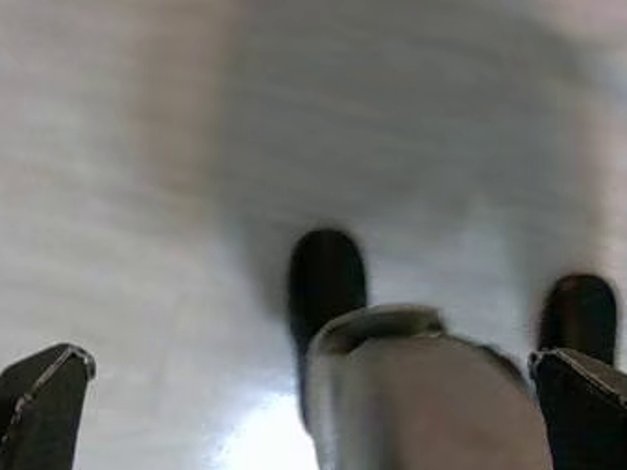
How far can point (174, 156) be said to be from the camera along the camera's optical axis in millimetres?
581

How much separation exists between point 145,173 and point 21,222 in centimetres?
10.3

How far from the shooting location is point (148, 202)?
1.900 feet

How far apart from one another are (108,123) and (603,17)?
393mm

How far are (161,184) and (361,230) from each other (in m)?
0.16

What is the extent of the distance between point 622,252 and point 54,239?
0.45 m

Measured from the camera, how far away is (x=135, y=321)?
57.9cm

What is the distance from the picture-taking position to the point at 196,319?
58.6cm

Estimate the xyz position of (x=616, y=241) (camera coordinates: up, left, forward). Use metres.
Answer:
(-0.006, -0.239, 0.611)

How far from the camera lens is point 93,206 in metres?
0.57

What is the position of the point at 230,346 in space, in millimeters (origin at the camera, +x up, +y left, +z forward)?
(-88, 66, 590)

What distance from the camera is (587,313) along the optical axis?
0.60 meters

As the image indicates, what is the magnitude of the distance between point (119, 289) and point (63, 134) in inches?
4.97

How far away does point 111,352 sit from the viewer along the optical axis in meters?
0.58

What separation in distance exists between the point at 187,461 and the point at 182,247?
0.558ft

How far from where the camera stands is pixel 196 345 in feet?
1.92

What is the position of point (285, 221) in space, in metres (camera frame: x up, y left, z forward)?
(0.011, 0.023, 0.593)

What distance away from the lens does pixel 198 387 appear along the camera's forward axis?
58.7cm
